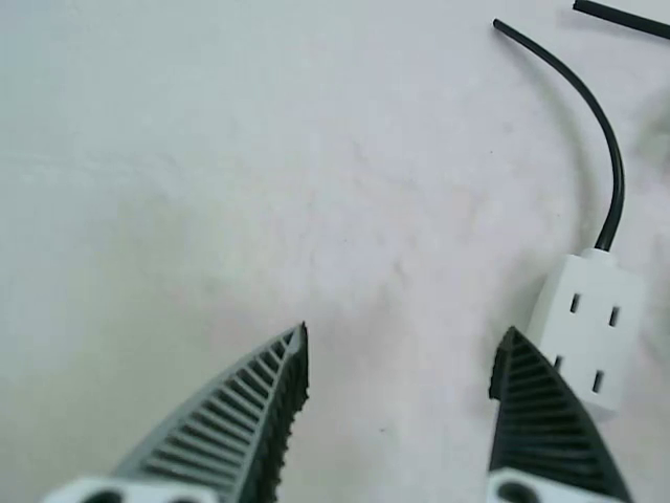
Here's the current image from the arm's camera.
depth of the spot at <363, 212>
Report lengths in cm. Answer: About 19.6 cm.
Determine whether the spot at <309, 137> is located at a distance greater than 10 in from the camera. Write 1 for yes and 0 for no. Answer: 0
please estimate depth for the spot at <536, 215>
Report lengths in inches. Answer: Close to 7.2 in.
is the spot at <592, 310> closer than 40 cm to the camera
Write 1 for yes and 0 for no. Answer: 1
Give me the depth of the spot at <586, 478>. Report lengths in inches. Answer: Around 3.2 in.
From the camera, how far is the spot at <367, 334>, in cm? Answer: Close to 17.6 cm.
